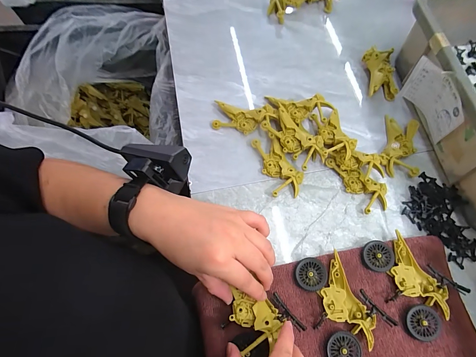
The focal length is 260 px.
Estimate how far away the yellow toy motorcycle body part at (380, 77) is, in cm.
42.5
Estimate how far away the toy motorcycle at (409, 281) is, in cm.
30.7
